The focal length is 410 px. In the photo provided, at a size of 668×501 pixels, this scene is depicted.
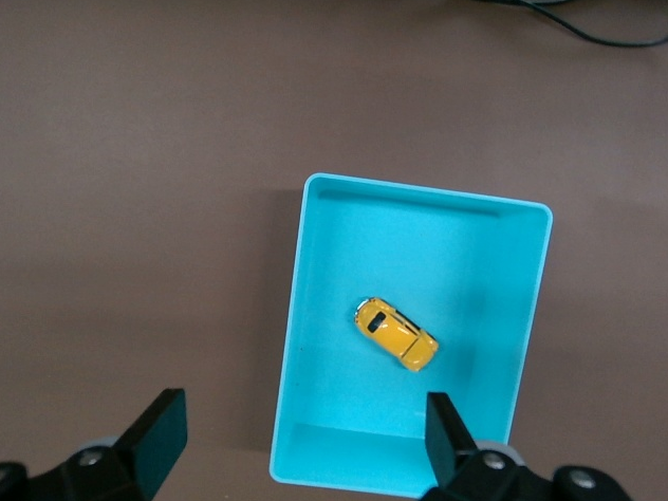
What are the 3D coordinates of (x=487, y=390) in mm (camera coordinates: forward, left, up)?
(439, -166, -152)

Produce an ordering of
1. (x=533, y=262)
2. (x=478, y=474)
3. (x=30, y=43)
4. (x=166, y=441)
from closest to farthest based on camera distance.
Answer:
(x=478, y=474) → (x=166, y=441) → (x=533, y=262) → (x=30, y=43)

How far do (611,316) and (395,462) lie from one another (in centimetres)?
32.0

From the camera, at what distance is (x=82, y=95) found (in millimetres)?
479

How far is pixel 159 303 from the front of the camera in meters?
0.50

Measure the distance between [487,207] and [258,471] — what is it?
42.9cm

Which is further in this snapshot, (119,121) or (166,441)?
(119,121)

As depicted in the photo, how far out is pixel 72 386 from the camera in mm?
511

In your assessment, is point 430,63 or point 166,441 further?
point 430,63

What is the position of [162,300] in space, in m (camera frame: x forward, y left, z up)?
(0.501, 0.211, -0.062)

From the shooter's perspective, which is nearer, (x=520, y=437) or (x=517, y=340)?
(x=517, y=340)

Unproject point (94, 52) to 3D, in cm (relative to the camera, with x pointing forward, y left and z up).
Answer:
(47.4, 27.9, 23.1)

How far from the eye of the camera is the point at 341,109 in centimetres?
48.0

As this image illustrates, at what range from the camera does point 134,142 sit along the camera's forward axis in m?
0.48

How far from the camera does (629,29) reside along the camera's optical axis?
47.1 cm

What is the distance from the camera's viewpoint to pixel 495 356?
1.441ft

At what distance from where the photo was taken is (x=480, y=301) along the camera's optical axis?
1.580 ft

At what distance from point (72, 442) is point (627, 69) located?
2.689ft

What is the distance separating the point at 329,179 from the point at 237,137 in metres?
0.15

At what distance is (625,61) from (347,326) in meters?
0.45

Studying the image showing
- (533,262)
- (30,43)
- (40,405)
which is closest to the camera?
(533,262)

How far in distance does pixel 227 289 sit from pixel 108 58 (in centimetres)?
30.3

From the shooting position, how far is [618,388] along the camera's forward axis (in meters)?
0.51
